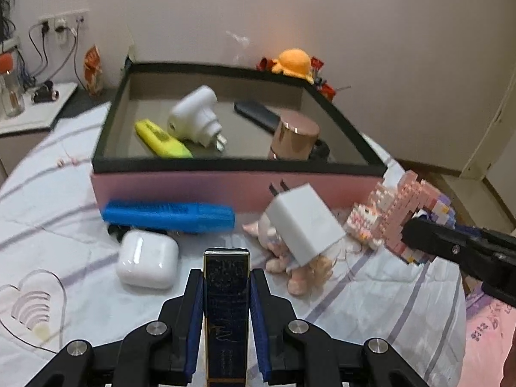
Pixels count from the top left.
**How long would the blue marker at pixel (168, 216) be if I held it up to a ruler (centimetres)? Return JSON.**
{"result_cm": 10.4}

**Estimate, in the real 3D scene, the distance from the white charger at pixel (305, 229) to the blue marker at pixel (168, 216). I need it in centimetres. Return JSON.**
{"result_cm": 9.9}

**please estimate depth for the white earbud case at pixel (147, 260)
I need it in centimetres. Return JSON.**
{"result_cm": 17.5}

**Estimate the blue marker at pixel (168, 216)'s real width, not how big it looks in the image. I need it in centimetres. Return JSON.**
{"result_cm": 2.2}

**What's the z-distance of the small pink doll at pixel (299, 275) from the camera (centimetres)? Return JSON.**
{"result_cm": 19.4}

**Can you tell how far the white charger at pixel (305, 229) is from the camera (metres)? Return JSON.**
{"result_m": 0.172}

